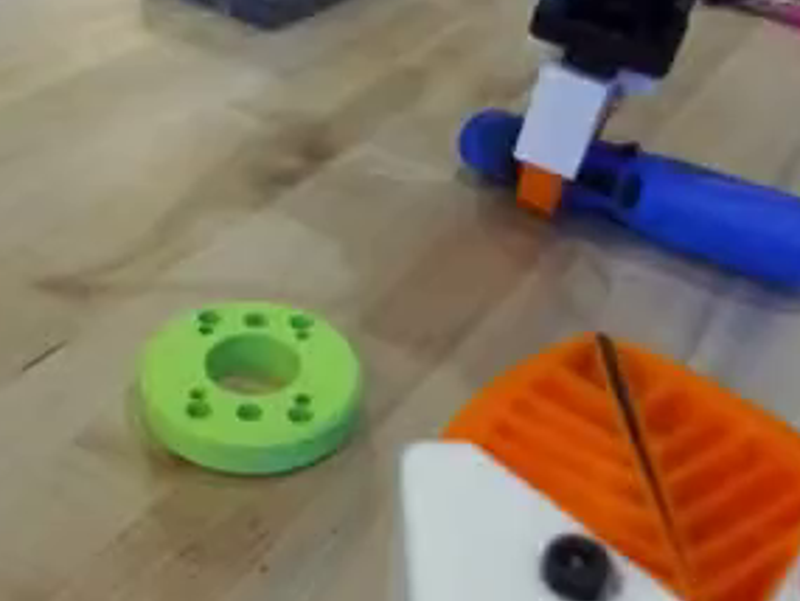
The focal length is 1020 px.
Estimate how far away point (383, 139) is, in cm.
61.3
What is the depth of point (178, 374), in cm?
39.9
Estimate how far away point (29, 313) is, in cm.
45.2
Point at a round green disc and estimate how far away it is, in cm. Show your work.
Location: (251, 363)
Edge pixels: (141, 387), (360, 387)
Size in pixels = 360 - 141 = 219 px
True size ~ 8.5 cm
Depth = focal length * true size / size in pixels = 1020 * 8.5 / 219 = 39.6 cm
